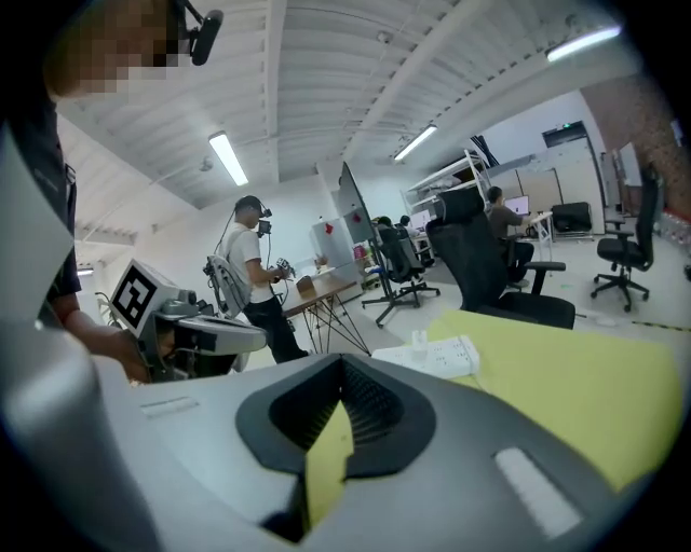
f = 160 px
sensor-to-small white charger distance (feet): 0.9
